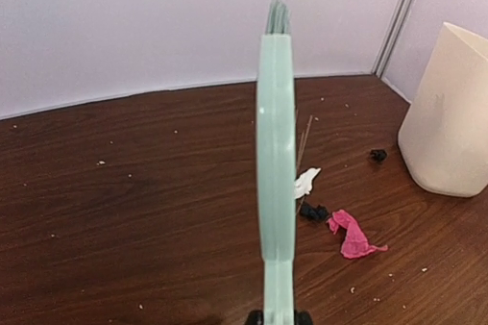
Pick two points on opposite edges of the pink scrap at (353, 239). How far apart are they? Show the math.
Physical size ≈ 3.9 cm
Edges: (342, 253), (360, 231)
Size in the image = √((360 − 342)² + (253 − 231)²) = 28 px
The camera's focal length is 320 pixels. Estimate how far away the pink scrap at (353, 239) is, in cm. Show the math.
Distance = focal length × physical size / size in the image = 320 × 3.9 / 28 = 44.6 cm
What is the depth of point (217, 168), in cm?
49.0
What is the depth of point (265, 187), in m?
0.083
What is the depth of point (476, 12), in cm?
62.9
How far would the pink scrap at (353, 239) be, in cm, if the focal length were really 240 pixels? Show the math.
Distance = focal length × physical size / size in the image = 240 × 3.9 / 28 = 33.4 cm
